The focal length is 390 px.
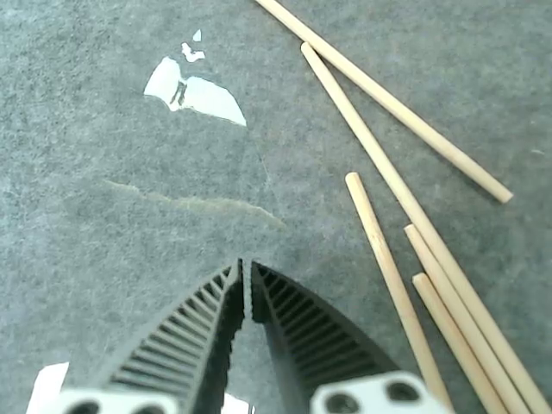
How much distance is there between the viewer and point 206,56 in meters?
0.177

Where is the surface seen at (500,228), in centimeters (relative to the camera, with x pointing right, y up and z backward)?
(8.6, -1.0, -14.5)

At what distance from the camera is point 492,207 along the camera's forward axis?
0.483 feet

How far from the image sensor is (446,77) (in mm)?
159

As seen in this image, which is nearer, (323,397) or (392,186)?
(323,397)

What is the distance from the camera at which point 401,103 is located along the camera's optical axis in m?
0.158

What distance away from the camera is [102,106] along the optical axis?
176 millimetres

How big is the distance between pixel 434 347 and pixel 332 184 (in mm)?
69

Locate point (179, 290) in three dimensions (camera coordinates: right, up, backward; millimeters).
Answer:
(-34, -34, -152)

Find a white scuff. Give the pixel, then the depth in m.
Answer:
[194,91], 0.174 m

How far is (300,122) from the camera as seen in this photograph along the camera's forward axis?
164mm

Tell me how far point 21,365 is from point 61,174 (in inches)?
3.04

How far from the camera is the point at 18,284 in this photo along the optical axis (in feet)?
0.520

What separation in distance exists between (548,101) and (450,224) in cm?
6.4

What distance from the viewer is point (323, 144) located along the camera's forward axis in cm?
16.0

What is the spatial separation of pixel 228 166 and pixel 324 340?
90 mm
